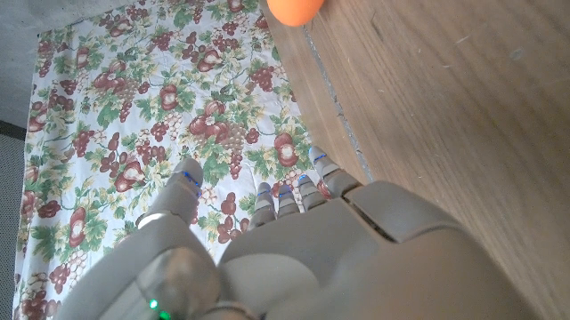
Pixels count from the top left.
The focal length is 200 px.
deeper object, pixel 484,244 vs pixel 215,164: pixel 215,164
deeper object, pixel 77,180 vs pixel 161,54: pixel 161,54
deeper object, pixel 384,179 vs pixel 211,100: pixel 211,100
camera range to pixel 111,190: 56.6 cm
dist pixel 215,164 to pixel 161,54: 45.9 cm
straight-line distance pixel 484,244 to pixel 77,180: 86.3 cm
